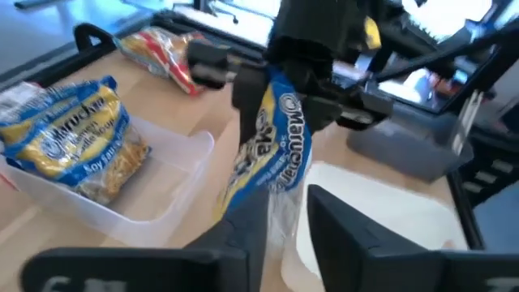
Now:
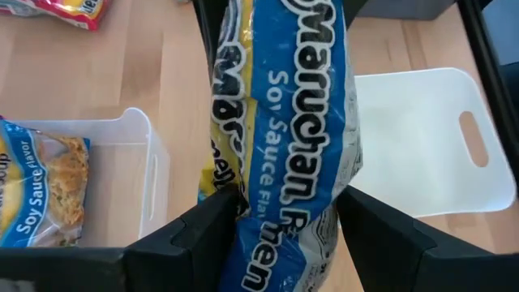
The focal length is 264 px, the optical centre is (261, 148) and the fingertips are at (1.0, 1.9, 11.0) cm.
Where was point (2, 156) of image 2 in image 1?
[112, 120]
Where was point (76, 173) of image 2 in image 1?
[133, 163]
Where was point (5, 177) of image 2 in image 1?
[102, 133]
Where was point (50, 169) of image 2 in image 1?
[124, 146]
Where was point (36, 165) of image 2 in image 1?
[120, 138]
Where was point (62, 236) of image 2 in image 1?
[97, 195]
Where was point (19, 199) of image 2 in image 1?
[98, 150]
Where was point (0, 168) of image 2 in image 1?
[105, 126]
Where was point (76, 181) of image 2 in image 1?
[130, 167]
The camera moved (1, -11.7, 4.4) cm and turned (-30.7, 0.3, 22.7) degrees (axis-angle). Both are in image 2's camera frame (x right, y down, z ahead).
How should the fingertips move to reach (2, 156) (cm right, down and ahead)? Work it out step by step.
Same point in image 1: (112, 120)
Lens distortion: small
Without the rotation = (112, 120) rotated by (30.7, -0.3, -22.7) degrees = (57, 35)
Disparity in y = 35 - 156 = -121 px
Pixels from centre = 35 - 148 = -113 px
Depth = (focal length * move down - pixels from centre * move ahead) / disparity = (264 * (-11.7) - (-113) * 4.4) / (-121) = (-3088.8 - (-497.2)) / (-121) = -2591.6 / (-121) = 21.4 cm
Right of the camera ~ -21.3 cm
Down from the camera ~ 0.6 cm
Offset = (right, down, depth) - fingertips = (-21.3, 0.6, 21.4) - (1.0, 1.9, 11.0) = (-22.3, -1.3, 10.4) cm
Between the fingers? no
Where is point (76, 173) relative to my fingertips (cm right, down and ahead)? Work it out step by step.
Same point in image 1: (133, 163)
Lens distortion: small
Without the rotation = (133, 163) rotated by (30.7, -0.3, -22.7) degrees = (110, 71)
Disparity in y = 71 - 173 = -102 px
Pixels from centre = 71 - 148 = -77 px
Depth = (focal length * move down - pixels from centre * move ahead) / disparity = (264 * (-11.7) - (-77) * 4.4) / (-102) = (-3088.8 - (-338.8)) / (-102) = -2750 / (-102) = 27.0 cm
Right of the camera ~ -19.2 cm
Down from the camera ~ 2.6 cm
Offset = (right, down, depth) - fingertips = (-19.2, 2.6, 27.0) - (1.0, 1.9, 11.0) = (-20.2, 0.7, 16.0) cm
Between the fingers? no
